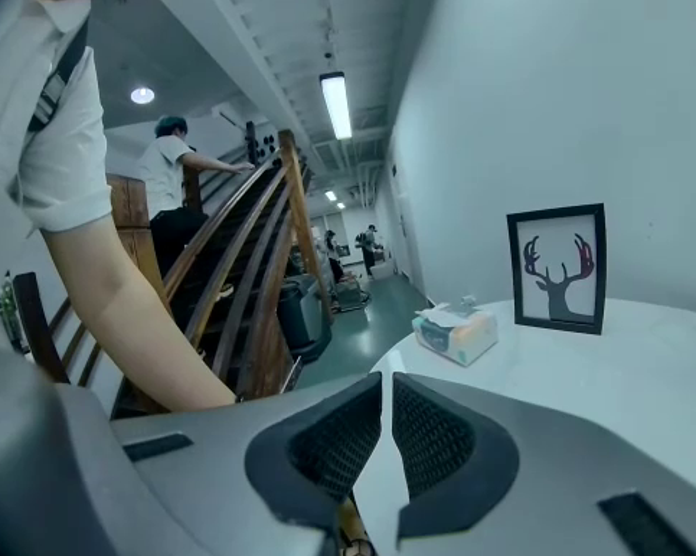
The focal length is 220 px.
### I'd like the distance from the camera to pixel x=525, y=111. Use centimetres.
44 centimetres

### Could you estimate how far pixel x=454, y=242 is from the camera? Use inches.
54 inches

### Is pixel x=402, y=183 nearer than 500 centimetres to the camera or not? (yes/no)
Yes

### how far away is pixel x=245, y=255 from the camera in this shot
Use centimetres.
176 centimetres

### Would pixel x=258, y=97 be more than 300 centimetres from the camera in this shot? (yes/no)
No

